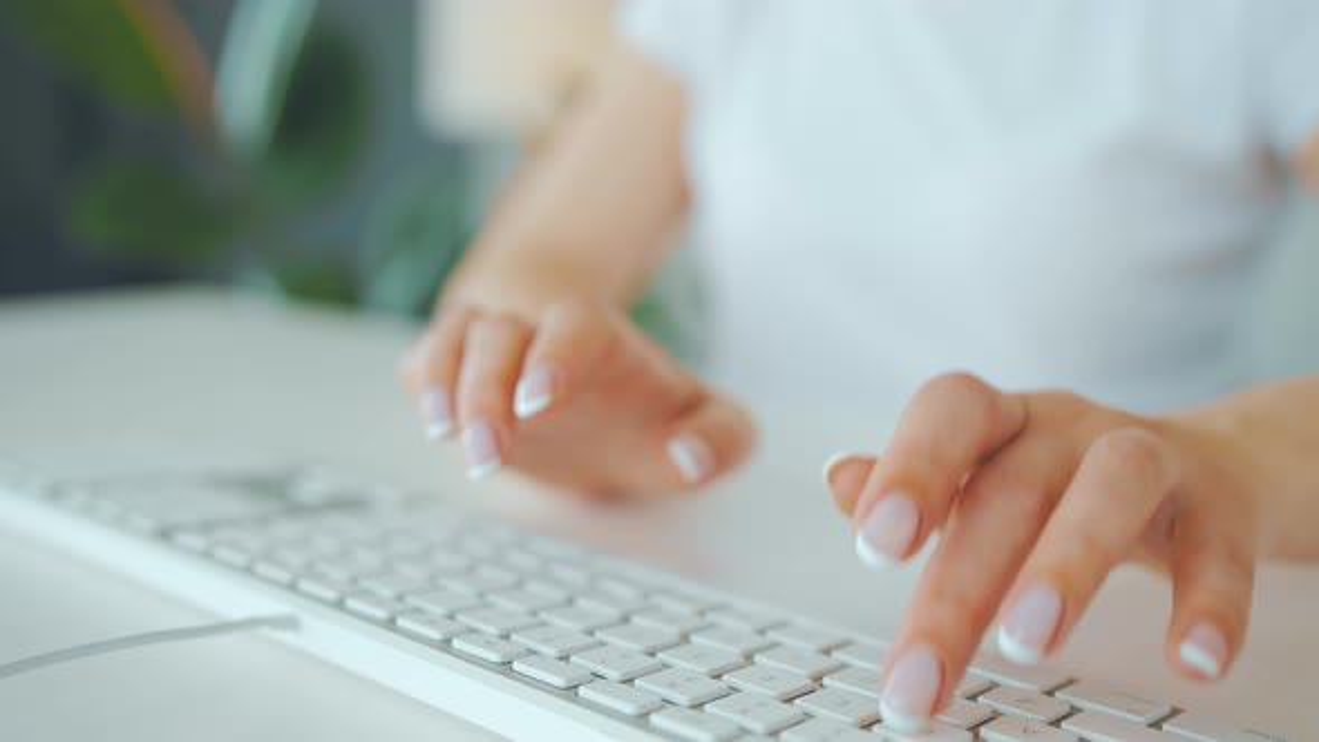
Out of the surface at (x=584, y=414) and the surface at (x=492, y=372), the one further from the camera is the surface at (x=584, y=414).
A string stretched from the surface at (x=584, y=414) to the keyboard key located at (x=1114, y=702) would measure 16.5cm.
The distance from the camera to the keyboard key located at (x=1114, y=702) comes out to 29.1cm.
The range from the camera to the surface at (x=875, y=535) is 28.3cm.
Straight-line distance, the surface at (x=875, y=535) to the surface at (x=989, y=546): 1.8cm.
